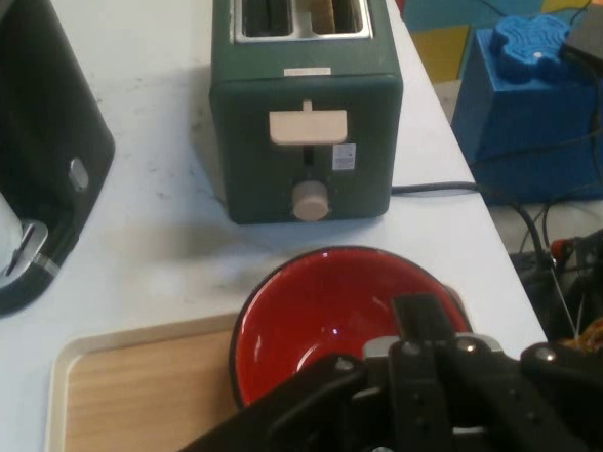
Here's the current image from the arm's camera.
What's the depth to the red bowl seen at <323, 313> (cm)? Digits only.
44.5
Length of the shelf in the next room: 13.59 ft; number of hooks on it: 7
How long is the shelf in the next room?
The shelf in the next room is 13.59 ft long.
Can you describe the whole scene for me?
A dark green toaster with a pale lever and knob stands on a white table, with a shiny red bowl in front of it partly resting on a wooden tray. A black appliance is at the left edge, and a blue object and some cables are off to the right. Part of a black gripper covers the bottom of the view.
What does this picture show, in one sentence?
It shows a robot gripper's view of a white table holding a green toaster, a red bowl, a wooden tray and part of a black appliance.
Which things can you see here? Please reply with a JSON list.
["green toaster", "red bowl", "wooden tray", "white table", "black appliance", "blue object", "cables", "black gripper"]
